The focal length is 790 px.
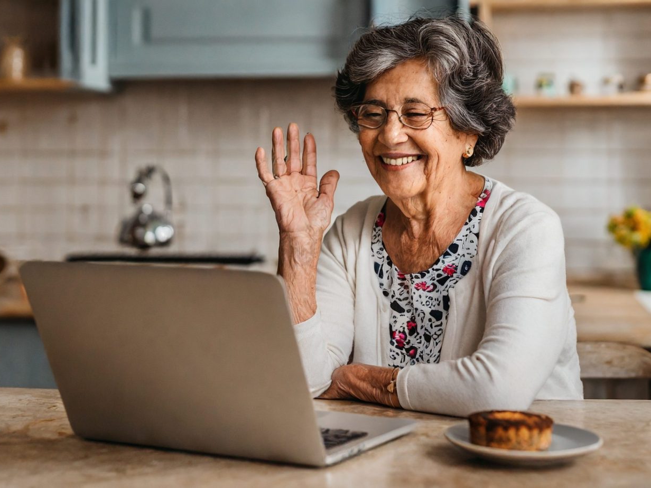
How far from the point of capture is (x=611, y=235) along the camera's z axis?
3.03m

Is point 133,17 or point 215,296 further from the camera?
point 133,17

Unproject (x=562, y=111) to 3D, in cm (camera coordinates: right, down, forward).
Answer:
(90, -51, 303)

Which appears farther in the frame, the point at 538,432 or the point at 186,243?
the point at 186,243

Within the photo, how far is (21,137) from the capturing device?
3.24 meters

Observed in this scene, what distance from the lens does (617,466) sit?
854 mm

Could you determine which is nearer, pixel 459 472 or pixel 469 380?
pixel 459 472

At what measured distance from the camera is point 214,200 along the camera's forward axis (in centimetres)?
317

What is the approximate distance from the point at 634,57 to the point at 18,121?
7.98 feet

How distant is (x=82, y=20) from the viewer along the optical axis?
2.76 meters

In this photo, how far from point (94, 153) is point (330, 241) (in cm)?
184

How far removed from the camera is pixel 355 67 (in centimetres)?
154

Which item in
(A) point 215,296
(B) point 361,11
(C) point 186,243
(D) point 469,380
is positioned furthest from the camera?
(C) point 186,243

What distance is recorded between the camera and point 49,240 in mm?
3230

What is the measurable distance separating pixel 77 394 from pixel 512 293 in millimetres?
702

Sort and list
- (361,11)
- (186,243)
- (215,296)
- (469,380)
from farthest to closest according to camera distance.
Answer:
(186,243) > (361,11) > (469,380) > (215,296)

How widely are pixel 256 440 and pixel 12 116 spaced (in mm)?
2769

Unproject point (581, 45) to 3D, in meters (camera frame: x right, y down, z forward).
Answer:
(0.96, -0.75, 2.99)

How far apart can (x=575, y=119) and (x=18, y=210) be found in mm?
2250

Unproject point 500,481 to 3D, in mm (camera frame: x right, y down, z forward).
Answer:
(178, 242, 809)

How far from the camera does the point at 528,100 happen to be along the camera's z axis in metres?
2.76

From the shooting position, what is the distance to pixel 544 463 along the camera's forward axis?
845 mm

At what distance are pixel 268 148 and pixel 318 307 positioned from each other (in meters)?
1.74
